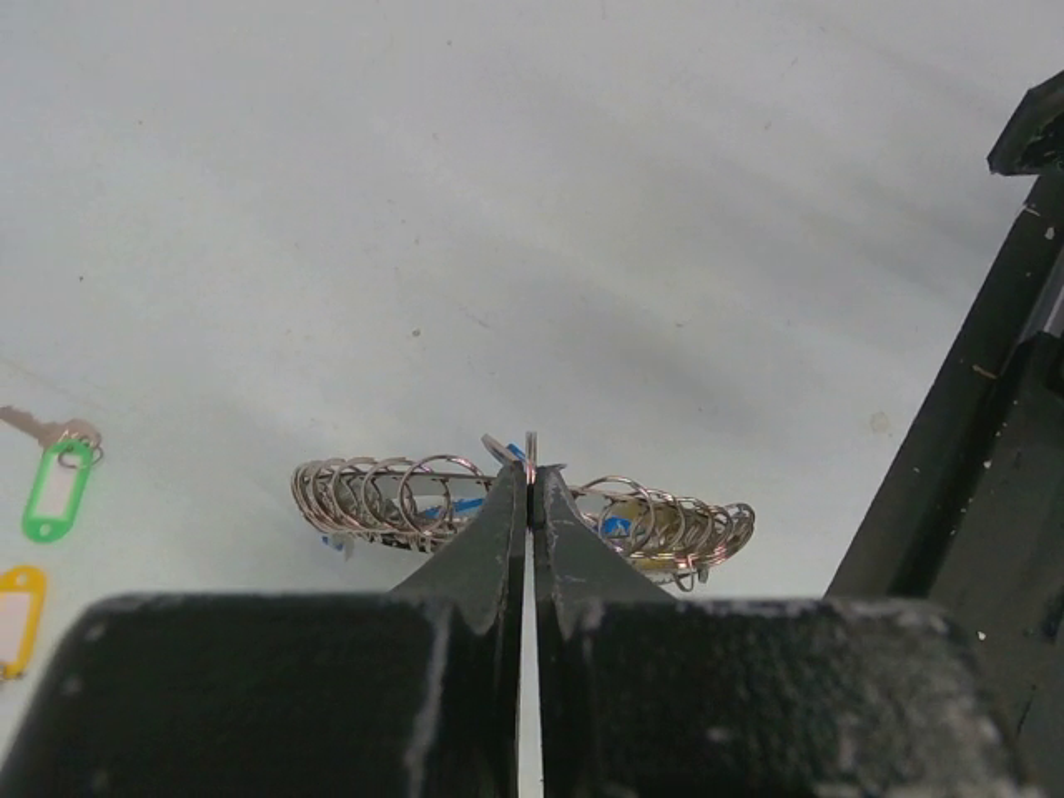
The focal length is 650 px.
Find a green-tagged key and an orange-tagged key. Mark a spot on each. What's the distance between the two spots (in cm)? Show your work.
Green-tagged key: pixel (64, 469), depth ≈ 30.9 cm
Orange-tagged key: pixel (24, 582), depth ≈ 29.2 cm
Offset in the image plane ≈ 5.0 cm
Depth offset = 30.9 − 29.2 = 1.7 cm
Total distance = √(offset in the image plane² + depth offset²) = √(5.0² + 1.7²) = 5.3 cm
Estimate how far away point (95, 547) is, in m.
0.301
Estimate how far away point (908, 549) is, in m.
0.335
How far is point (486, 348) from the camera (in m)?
0.351
